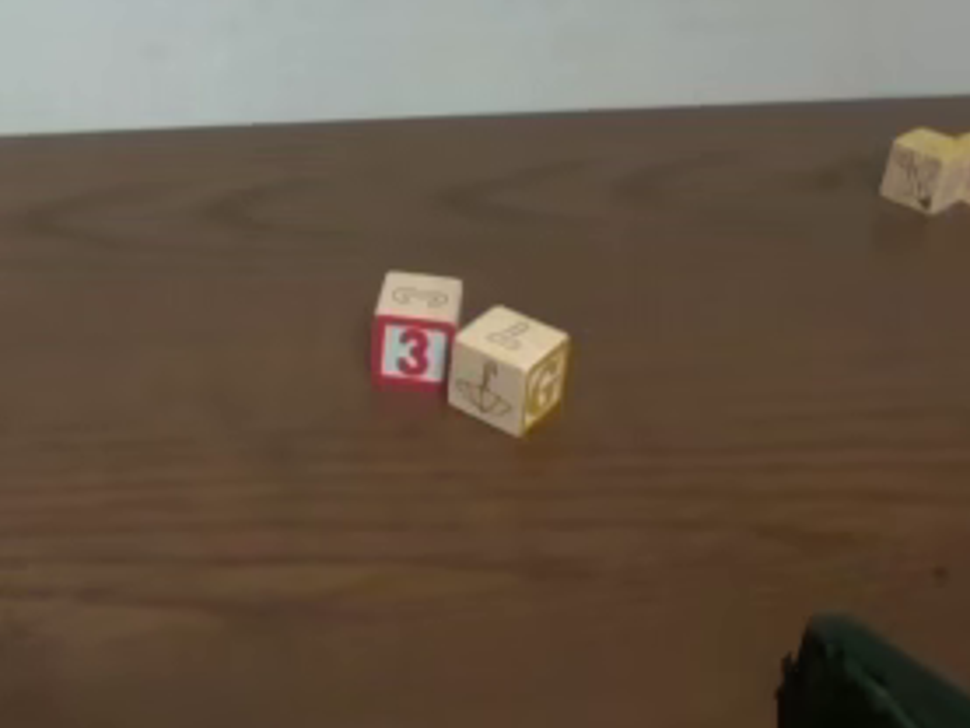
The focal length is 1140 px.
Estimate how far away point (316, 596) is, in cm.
32.9
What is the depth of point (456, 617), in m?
0.323
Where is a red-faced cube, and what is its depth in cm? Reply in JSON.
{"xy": [414, 320], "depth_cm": 40.4}
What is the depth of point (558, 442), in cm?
39.5
